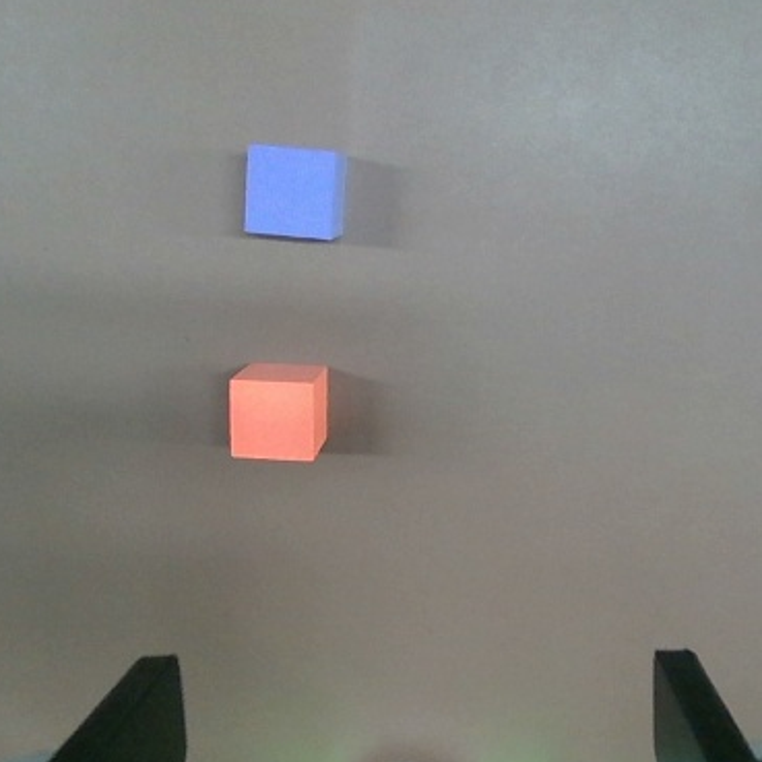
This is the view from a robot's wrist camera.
Let's figure out how wide the blue block seen at <294, 184> is. Give it in centimetres.
6.6
Estimate how far from the lens the blue block seen at <294, 184> is. Give it in centimetres.
54.5
Checking: how far is the orange block seen at <275, 401> from my camera right now (centimetres)?
58.3
